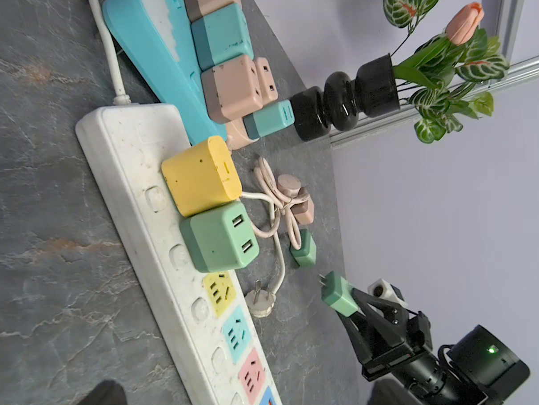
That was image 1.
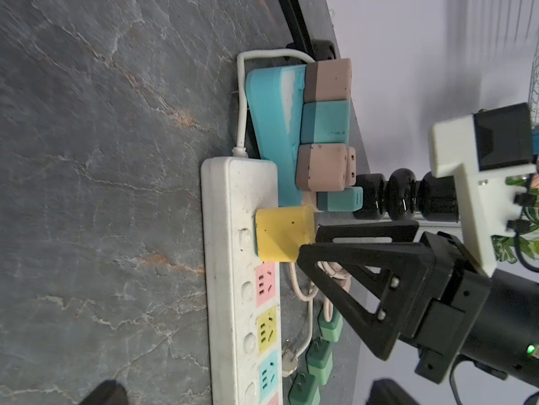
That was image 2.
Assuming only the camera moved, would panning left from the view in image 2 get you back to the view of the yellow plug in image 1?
no
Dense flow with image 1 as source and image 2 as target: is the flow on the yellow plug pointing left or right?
right
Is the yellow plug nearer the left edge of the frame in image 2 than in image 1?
no
